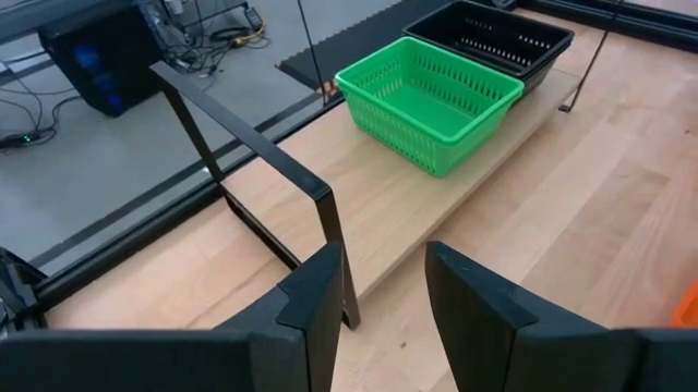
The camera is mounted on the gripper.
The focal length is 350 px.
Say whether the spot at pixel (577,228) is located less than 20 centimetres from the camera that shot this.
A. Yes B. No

B

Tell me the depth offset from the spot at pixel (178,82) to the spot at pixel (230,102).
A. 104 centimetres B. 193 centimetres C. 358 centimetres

B

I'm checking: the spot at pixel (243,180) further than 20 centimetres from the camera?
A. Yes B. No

A

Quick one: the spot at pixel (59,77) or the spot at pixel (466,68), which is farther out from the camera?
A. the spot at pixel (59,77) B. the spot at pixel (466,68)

A

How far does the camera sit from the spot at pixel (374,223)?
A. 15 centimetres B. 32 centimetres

B

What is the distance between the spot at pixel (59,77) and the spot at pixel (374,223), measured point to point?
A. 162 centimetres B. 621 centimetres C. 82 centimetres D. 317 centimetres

D

